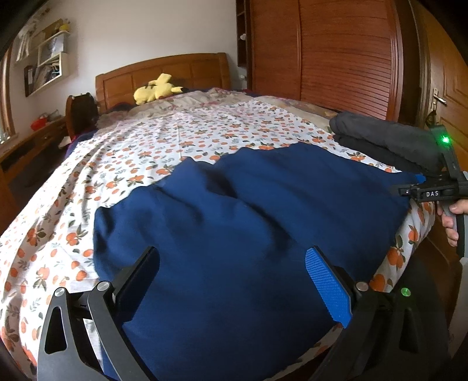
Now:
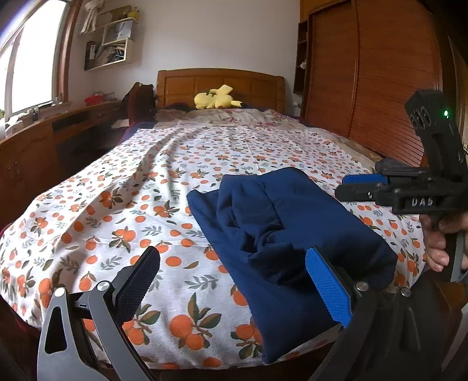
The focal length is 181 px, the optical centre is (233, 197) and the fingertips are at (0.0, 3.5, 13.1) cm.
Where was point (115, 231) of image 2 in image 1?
[38, 271]
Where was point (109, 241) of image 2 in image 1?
[33, 281]
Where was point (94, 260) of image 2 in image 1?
[25, 303]
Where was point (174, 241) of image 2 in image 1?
[71, 275]
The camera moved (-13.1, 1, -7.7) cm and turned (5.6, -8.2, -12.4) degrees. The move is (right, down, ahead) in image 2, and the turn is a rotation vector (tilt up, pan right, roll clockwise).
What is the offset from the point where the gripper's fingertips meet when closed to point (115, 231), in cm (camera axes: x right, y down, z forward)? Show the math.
Same point in image 1: (38, 271)
Lens distortion: too large to triangulate
Estimated depth: about 25.9 cm
Right of the camera: about -20.1 cm
Down from the camera: about 6.0 cm
From the fingertips = (right, down, depth) - fingertips = (-20.1, 6.0, 25.9) - (0.0, 3.5, 13.1) = (-20.1, 2.5, 12.8) cm
Between the fingers? no
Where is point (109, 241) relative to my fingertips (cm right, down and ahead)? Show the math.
Same point in image 1: (33, 281)
Lens distortion: too large to triangulate
Estimated depth: about 23.6 cm
Right of the camera: about -20.0 cm
Down from the camera: about 7.1 cm
From the fingertips = (right, down, depth) - fingertips = (-20.0, 7.1, 23.6) - (0.0, 3.5, 13.1) = (-20.0, 3.6, 10.5) cm
Between the fingers? no
